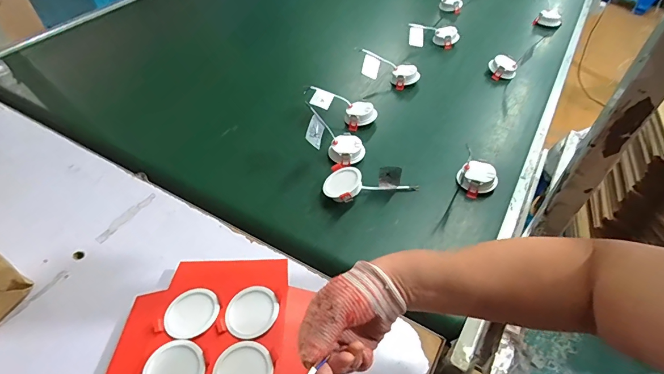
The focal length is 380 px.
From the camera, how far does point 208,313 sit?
509mm

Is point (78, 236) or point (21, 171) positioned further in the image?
point (21, 171)

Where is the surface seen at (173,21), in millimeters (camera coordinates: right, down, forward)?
(-641, -673, 1558)

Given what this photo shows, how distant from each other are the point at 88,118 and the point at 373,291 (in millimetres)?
841

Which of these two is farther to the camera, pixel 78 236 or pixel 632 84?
pixel 78 236

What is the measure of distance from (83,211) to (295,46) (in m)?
1.06

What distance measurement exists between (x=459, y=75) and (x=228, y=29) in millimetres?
1046

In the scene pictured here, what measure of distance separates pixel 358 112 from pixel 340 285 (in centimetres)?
52.7

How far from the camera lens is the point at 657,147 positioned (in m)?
0.46

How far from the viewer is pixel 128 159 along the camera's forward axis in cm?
75.6

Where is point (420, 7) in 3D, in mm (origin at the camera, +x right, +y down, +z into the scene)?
(307, -618, 1295)

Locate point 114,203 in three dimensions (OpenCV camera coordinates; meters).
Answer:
(-0.386, 0.030, 0.680)

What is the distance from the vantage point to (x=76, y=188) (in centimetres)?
69.0

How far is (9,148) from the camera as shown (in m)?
0.78

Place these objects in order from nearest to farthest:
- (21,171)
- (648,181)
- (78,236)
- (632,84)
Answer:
(632,84) < (648,181) < (78,236) < (21,171)

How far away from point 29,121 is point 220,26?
95.4cm

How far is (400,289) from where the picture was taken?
37.9cm

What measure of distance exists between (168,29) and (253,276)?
4.478 feet

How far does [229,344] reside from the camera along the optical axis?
0.48m

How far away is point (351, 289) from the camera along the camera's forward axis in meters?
0.36

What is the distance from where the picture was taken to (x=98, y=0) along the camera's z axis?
89.26 inches

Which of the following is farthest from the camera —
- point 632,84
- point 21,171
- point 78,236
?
point 21,171
